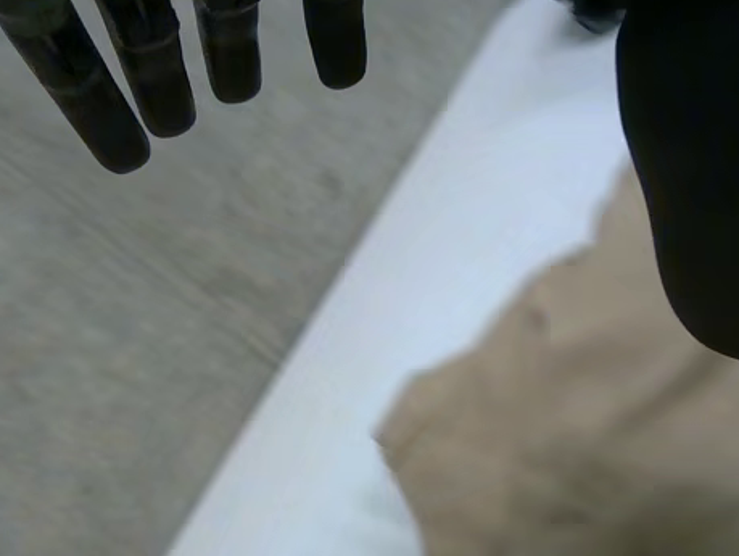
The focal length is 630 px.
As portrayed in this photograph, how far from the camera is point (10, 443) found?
530 mm

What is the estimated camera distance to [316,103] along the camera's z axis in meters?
0.745

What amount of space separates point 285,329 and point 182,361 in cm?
12.0

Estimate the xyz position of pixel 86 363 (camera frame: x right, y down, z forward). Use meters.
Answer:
(-0.262, 0.079, 0.572)

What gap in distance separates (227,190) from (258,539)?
1.158ft

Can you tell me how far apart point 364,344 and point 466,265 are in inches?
4.84

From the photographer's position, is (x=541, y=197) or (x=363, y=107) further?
(x=363, y=107)

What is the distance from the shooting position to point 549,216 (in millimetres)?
511

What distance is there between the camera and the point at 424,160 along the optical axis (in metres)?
0.787

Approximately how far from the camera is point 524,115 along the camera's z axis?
661 mm

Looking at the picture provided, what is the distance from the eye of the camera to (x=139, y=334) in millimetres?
603

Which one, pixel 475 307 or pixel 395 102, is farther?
pixel 395 102

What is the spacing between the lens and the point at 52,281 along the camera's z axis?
564mm

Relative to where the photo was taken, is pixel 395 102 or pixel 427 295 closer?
pixel 427 295

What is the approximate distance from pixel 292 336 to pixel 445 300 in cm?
21.8

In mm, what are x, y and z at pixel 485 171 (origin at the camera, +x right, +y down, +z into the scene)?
(117, -107, 646)

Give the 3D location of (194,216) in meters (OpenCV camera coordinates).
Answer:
(-0.181, -0.063, 0.648)

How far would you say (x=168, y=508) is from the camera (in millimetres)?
599

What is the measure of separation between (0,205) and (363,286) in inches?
13.95

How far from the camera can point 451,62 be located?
34.22 inches

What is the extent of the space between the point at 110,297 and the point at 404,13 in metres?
0.522
